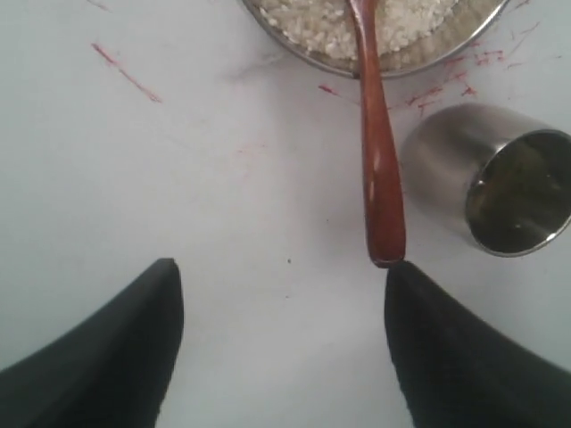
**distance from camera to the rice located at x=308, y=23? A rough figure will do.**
194 millimetres

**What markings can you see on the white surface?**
The white surface has scattered red streaks and a few tiny dark specks.

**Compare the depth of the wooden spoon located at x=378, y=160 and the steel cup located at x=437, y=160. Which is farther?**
the steel cup

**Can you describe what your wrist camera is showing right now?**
A metal bowl of white grains with a reddish-brown handle sticking out of it sits on a white surface marked with red, next to a metal cup lying on its side, with two dark gripper fingers at the bottom of the view.

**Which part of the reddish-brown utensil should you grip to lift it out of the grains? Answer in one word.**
Handle

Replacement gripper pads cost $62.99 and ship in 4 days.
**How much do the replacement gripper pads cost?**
The replacement gripper pads cost $62.99.

